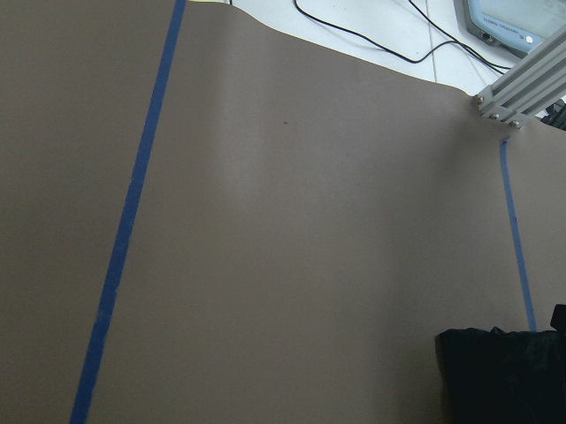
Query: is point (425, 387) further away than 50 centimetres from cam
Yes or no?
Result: no
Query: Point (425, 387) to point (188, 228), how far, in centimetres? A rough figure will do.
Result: about 24 centimetres
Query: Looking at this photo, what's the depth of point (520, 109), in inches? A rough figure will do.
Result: about 19 inches
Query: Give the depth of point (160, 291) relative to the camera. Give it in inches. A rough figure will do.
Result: about 12 inches
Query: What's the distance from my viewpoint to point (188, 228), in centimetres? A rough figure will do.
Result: about 33 centimetres
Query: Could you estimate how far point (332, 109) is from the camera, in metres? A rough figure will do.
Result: about 0.43 metres
